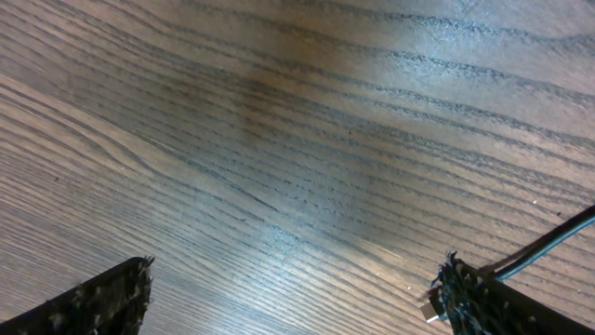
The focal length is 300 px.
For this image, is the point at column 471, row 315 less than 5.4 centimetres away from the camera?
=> no
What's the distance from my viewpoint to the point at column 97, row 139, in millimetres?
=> 138 millimetres
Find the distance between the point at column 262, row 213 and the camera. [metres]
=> 0.147 metres
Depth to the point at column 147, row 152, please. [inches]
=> 5.5 inches
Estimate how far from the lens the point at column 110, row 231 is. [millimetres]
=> 160 millimetres
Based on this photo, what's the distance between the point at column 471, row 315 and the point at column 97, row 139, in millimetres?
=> 160 millimetres
